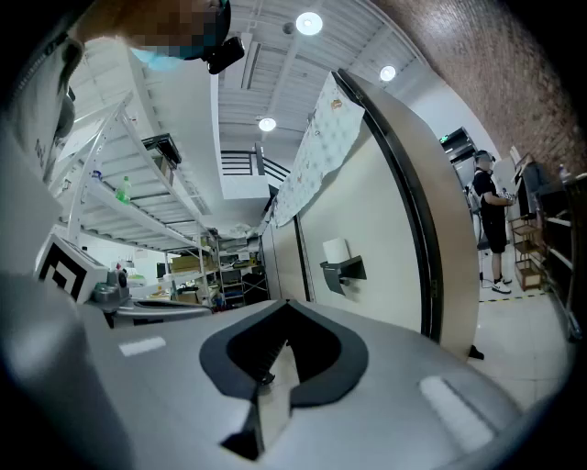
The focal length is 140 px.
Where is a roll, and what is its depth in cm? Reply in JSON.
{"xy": [335, 251], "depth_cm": 53.4}
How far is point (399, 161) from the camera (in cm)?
28.9
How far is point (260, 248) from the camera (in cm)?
280.8
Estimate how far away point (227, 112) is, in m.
3.466
